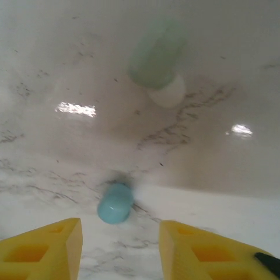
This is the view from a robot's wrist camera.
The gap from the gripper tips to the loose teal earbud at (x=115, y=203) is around 14 millimeters.
